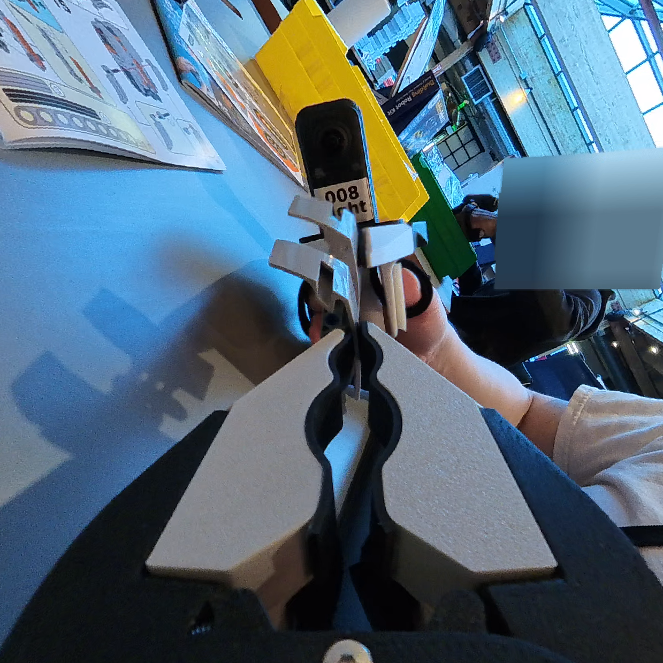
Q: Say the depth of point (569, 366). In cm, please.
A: Its depth is about 196.4 centimeters.
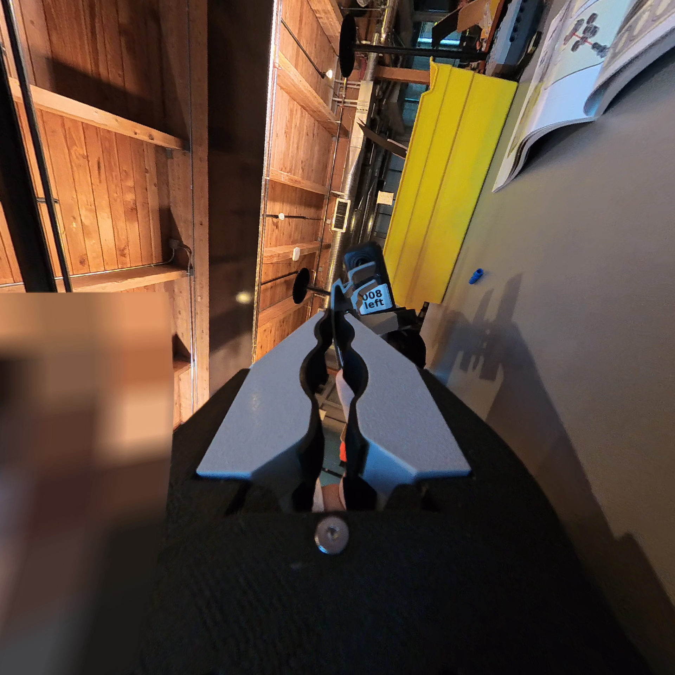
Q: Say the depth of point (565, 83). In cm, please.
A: Its depth is about 12.0 centimeters.
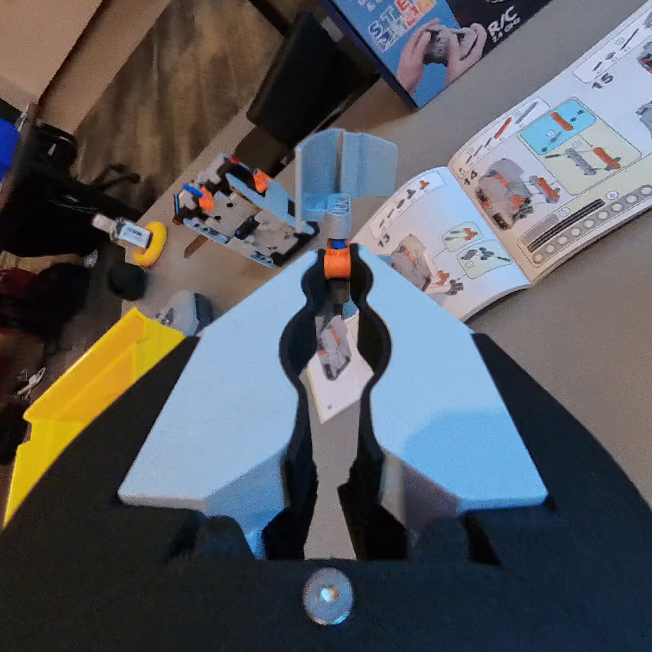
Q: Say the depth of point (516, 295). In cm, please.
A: Its depth is about 26.9 centimeters.
